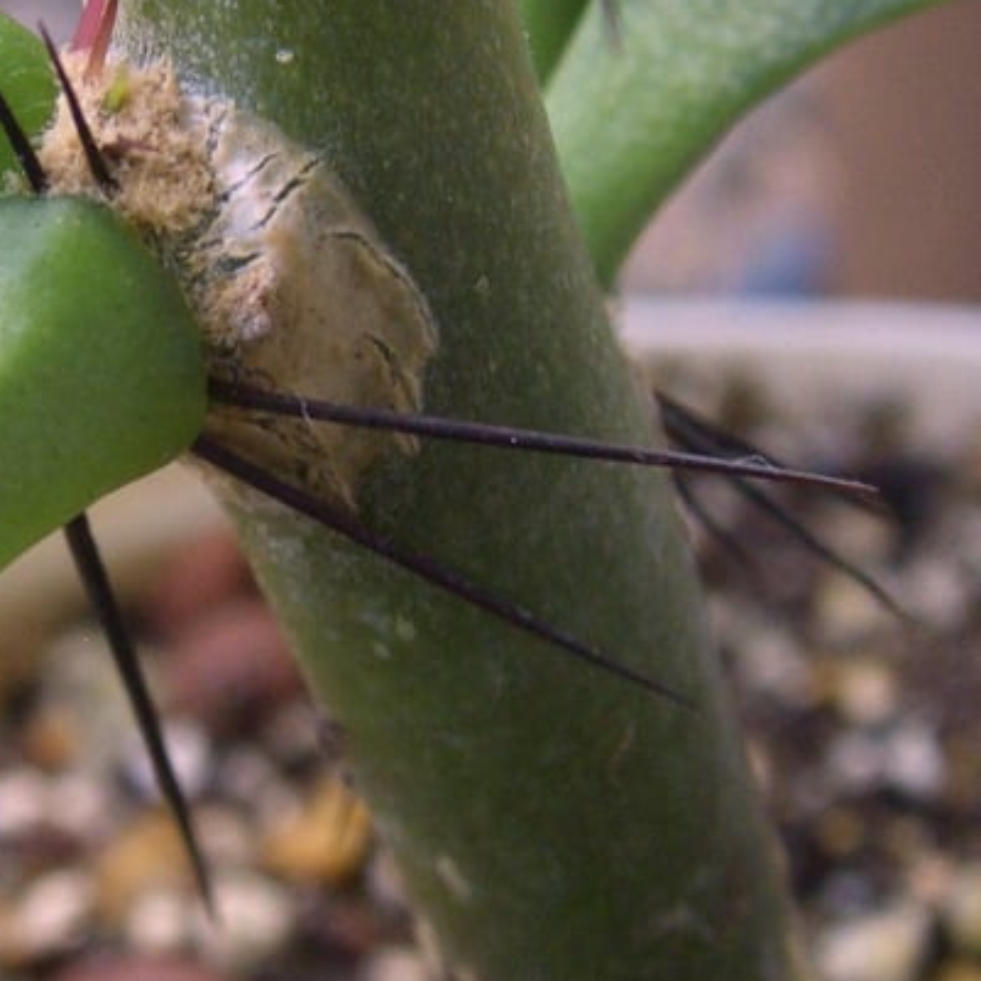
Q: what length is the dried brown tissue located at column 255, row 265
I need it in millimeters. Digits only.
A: 16
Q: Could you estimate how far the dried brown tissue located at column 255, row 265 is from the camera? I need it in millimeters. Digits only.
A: 78
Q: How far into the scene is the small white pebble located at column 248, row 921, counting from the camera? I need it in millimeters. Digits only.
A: 138
